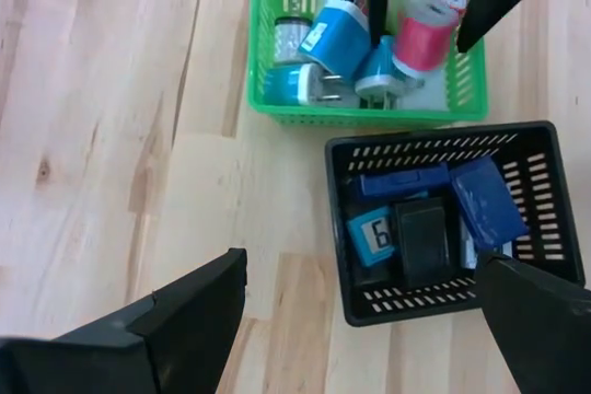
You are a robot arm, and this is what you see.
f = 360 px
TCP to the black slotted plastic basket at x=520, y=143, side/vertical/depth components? Move the gripper 122mm to the right, 9mm up and 149mm forward.
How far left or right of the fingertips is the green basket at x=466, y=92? That's 86mm to the right.
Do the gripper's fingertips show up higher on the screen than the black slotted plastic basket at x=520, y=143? No.
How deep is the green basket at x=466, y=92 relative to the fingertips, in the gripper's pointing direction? It's 166mm.
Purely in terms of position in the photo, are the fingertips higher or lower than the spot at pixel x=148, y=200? In the photo, the fingertips appear lower than the spot at pixel x=148, y=200.
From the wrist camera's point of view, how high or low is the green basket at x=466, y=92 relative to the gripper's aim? A correction of 42mm up.
